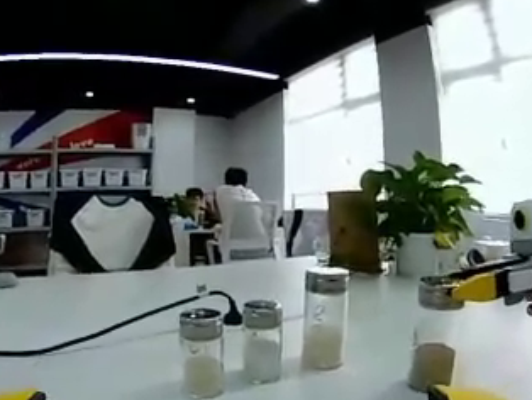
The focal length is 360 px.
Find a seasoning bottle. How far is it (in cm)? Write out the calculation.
Position in the image: (324, 283)
Endpoints: (305, 317), (346, 319)
Apparent size = sqrt((346 - 305)^2 + (319 - 317)^2) = 41 px
Actual size: about 5.0 cm
Depth = focal length * actual size / apparent size = 360 * 5.0 / 41 = 43.9 cm
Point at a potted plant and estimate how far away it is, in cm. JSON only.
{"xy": [419, 200], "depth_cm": 89.4}
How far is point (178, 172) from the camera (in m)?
5.304
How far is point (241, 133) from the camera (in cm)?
559.5
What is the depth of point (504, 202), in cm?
198.6
